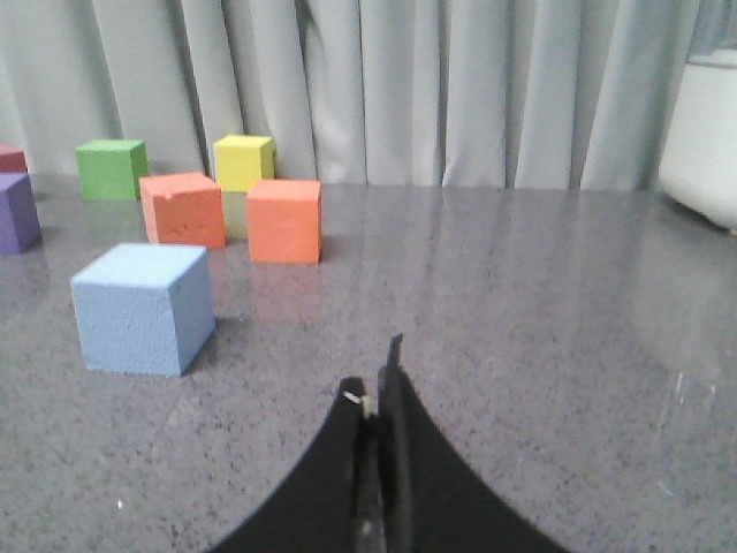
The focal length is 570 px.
camera proximity pixel (335, 463) vs pixel (59, 476) = pixel (335, 463)
farther of pixel (518, 446) and pixel (113, 24) = pixel (113, 24)
pixel (69, 151) camera distance (cm) = 78
more remote of pixel (472, 457) and pixel (287, 148) = pixel (287, 148)
3D dist pixel (335, 463) to pixel (518, 446) (cm) = 24
